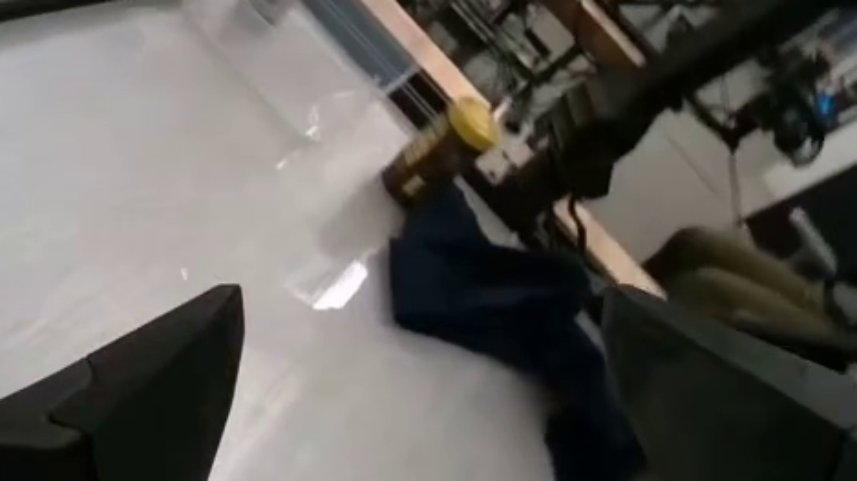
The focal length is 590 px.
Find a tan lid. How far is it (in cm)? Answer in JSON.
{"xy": [470, 116], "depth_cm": 47.7}
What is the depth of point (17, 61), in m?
0.38
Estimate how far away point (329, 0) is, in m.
0.63
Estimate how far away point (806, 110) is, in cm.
138.5
